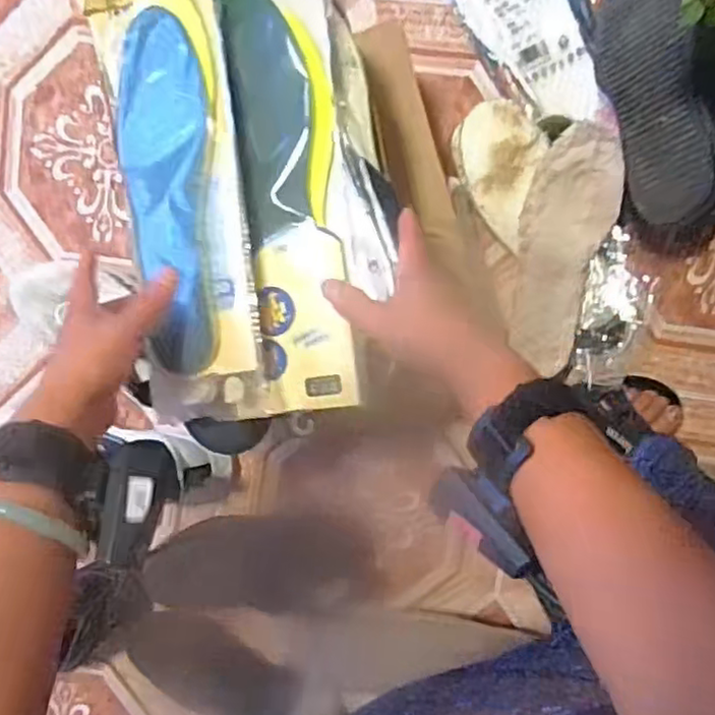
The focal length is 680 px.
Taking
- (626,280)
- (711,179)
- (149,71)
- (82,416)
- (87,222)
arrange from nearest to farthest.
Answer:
(82,416) → (149,71) → (711,179) → (626,280) → (87,222)

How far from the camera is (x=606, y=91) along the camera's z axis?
0.668 meters

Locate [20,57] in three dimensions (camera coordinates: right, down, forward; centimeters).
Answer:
(-35.0, -30.8, 75.1)

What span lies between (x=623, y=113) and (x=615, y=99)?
0.016 metres

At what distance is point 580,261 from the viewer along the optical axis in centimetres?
66.9

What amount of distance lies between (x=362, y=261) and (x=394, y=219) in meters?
0.037

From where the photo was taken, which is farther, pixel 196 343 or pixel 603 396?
pixel 603 396

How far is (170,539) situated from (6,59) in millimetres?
540

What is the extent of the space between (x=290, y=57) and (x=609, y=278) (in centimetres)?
37.4

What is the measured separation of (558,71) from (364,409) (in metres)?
0.387

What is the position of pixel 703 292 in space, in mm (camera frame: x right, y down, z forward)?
(359, -65, 710)

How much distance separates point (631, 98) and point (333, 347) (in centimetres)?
39.5

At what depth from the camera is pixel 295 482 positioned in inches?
30.43

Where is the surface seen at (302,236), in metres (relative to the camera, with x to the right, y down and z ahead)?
(-0.037, -0.081, 0.479)

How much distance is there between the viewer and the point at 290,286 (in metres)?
0.478

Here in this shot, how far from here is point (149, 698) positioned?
2.594 ft

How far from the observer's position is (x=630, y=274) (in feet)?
2.194

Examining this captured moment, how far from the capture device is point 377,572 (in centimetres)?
76.4

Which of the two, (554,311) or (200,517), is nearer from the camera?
(554,311)

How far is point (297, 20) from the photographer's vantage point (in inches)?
18.56

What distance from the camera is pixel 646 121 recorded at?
25.10 inches

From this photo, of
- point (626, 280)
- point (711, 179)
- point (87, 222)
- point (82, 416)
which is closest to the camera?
point (82, 416)

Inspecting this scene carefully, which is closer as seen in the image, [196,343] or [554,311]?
[196,343]
